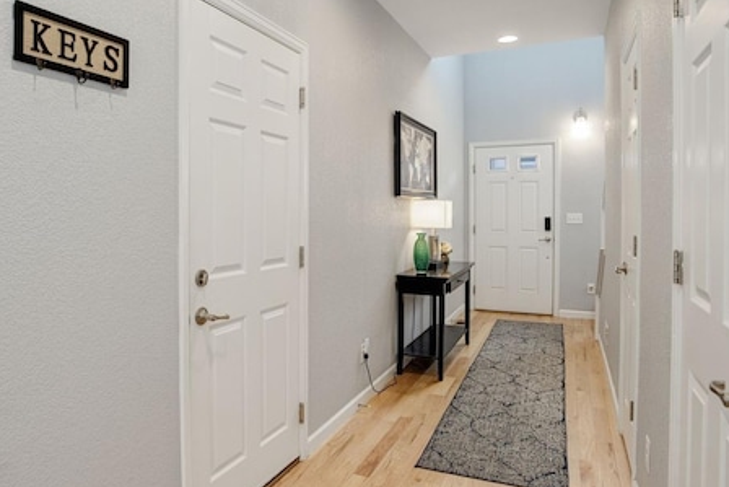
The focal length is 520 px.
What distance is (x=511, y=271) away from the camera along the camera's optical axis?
21.5 ft

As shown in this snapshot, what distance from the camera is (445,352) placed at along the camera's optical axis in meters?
4.09

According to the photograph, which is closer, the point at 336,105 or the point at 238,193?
the point at 238,193

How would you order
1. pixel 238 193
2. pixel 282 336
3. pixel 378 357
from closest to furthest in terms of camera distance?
1. pixel 238 193
2. pixel 282 336
3. pixel 378 357

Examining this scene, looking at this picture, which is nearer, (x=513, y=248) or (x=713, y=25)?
(x=713, y=25)

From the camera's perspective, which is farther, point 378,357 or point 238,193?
point 378,357

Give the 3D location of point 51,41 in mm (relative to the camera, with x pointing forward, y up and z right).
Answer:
(1264, 527, -817)

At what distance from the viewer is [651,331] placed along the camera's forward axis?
206 centimetres

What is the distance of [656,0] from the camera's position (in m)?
1.90

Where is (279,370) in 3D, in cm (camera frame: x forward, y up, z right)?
(247, -59, -41)

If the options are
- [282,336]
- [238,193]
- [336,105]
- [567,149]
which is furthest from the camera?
[567,149]

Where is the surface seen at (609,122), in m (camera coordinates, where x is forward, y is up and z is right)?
(4.19, 0.93, 1.85)

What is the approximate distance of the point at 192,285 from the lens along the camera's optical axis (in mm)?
1857

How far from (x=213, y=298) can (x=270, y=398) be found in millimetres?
666

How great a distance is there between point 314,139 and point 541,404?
2.24m

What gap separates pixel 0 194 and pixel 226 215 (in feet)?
3.06

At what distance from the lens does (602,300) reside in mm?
4679

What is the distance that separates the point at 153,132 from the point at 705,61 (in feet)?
5.00

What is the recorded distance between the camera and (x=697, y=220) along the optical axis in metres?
1.38

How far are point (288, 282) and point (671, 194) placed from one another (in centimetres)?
157

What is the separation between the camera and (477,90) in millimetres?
6598

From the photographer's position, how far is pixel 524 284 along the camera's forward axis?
6.49 metres

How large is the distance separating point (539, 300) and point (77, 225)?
5848mm
